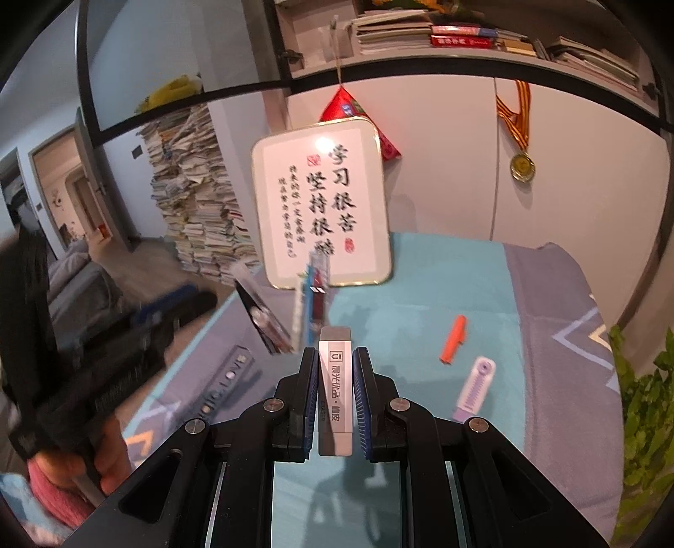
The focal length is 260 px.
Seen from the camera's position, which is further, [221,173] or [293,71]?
[221,173]

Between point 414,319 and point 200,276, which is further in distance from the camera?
point 200,276

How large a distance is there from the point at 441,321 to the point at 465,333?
3.5 cm

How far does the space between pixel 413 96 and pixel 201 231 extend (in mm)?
1163

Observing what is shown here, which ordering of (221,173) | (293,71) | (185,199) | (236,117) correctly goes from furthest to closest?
1. (185,199)
2. (221,173)
3. (236,117)
4. (293,71)

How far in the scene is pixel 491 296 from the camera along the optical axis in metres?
0.31

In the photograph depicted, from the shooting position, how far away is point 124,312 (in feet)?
0.48

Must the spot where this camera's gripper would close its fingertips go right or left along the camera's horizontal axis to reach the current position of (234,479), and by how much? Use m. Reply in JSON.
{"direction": "left", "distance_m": 0.025}

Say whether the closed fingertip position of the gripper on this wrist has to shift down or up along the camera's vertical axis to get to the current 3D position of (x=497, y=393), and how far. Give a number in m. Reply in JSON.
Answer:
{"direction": "down", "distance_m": 0.070}

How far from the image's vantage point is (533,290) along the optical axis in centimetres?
29.6

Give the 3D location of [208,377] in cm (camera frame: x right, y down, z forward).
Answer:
(-16.1, 11.4, 28.9)

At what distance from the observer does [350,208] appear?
34.7cm

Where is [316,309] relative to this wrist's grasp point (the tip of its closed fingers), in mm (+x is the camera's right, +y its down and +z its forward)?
(-16, -19, 83)

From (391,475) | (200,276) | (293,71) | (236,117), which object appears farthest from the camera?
(200,276)

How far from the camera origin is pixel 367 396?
0.08m

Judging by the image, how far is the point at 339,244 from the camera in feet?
1.19

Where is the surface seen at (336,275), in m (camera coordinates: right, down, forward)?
(0.002, -0.018, 0.375)

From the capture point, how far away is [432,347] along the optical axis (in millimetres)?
272

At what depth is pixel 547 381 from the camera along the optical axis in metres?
0.20

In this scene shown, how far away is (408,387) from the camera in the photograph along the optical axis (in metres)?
0.24

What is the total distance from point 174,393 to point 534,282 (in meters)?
0.53

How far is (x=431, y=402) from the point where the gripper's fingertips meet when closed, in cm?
15.2

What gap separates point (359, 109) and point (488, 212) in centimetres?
37.9

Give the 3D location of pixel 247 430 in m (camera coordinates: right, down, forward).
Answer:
(-0.026, 0.042, 0.065)

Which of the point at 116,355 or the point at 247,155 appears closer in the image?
the point at 116,355

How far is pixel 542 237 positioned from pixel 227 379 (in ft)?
2.33

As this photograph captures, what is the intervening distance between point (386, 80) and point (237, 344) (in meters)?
0.59
